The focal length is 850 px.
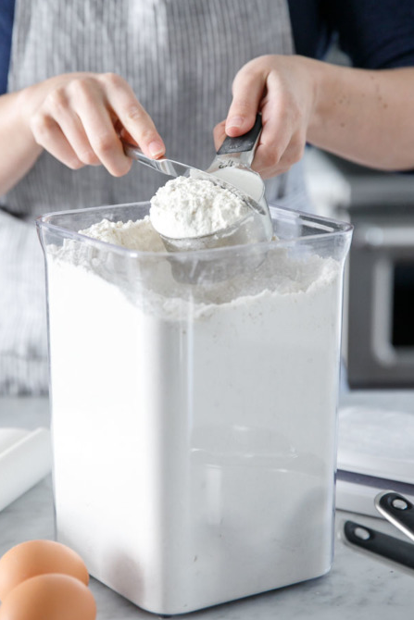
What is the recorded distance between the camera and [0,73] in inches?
41.3

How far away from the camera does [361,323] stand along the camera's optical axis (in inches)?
76.2

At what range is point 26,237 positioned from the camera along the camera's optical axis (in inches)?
43.8

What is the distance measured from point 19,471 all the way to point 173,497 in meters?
0.23

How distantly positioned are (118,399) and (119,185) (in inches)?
23.6

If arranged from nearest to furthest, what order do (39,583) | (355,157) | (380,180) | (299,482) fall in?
1. (39,583)
2. (299,482)
3. (355,157)
4. (380,180)

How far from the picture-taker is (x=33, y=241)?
1107 mm

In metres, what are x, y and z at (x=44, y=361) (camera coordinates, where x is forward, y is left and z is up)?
(1.10, 0.21, -0.07)

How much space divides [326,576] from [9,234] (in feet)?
2.30

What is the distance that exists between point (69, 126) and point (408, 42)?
1.70 feet

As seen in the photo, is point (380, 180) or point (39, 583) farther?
point (380, 180)

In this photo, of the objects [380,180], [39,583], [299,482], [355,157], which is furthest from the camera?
[380,180]

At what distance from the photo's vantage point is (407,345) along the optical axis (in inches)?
77.7

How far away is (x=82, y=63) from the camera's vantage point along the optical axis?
103 centimetres

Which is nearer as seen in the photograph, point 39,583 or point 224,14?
point 39,583

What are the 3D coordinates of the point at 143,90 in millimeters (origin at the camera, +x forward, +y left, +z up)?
(1043, 79, 273)

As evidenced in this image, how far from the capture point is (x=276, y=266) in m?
0.51

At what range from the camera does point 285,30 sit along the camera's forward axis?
1051mm

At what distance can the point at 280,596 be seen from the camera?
550mm

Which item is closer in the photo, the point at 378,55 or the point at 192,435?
the point at 192,435

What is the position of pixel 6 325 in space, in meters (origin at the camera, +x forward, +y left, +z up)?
(1.13, 0.27, -0.02)

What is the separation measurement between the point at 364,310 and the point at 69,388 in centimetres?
144

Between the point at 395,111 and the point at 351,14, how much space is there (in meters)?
0.19
